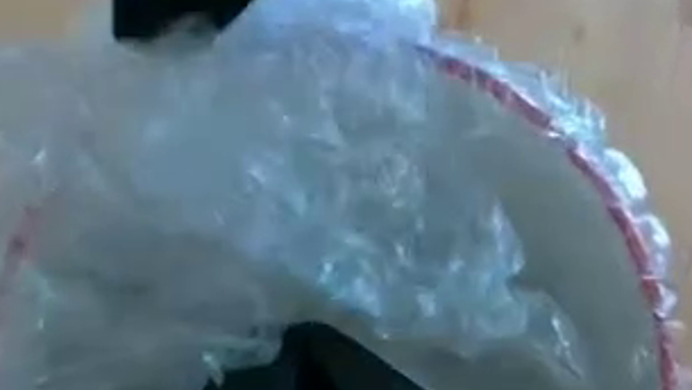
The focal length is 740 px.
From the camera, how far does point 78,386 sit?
9.8cm

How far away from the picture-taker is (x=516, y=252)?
0.109m

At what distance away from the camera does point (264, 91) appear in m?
0.106

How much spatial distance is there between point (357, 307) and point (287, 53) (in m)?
0.038

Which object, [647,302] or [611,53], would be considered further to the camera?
[611,53]

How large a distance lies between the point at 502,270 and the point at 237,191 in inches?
1.55

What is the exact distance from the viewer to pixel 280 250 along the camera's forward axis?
100 mm

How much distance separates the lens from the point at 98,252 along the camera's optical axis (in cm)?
9.9

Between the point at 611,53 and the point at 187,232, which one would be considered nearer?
the point at 187,232

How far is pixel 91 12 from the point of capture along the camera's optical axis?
0.180 metres

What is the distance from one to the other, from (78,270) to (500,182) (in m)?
0.061

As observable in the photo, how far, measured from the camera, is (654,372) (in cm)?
11.0

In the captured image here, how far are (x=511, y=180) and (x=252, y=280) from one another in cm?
4.0

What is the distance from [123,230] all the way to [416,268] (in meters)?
0.041

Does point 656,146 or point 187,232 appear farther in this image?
point 656,146

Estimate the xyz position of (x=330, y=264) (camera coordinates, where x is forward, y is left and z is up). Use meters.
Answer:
(0.102, 0.003, -0.010)

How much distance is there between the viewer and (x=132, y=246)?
0.325ft

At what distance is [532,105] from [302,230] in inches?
1.50

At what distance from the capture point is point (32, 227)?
100 mm

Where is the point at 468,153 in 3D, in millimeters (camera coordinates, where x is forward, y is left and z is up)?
(110, -17, 6)

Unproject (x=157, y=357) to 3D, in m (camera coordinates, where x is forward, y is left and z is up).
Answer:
(0.097, 0.026, -0.022)
